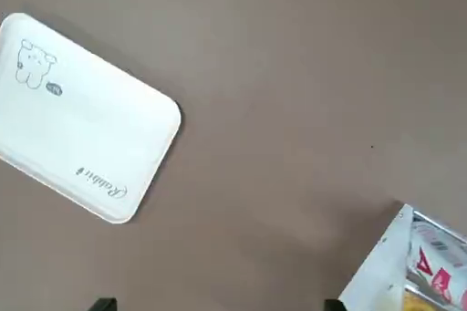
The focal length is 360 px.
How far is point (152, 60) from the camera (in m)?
0.524
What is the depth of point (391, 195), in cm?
52.9
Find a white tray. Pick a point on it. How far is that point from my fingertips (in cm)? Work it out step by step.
Where the fingertips would meet: at (222, 305), depth ≈ 15.6 cm
White tray: at (58, 112), depth ≈ 55.2 cm
Ahead = object depth - fingertip depth = 55.2 - 15.6 = 39.6 cm
Right of the fingertips ≈ -27.8 cm
Down from the fingertips ≈ -17.2 cm
Distance = √(ahead² + right² + down²) = √(39.6² + (-27.8)² + (-17.2)²) = 51.4 cm
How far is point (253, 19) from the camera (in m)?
0.500
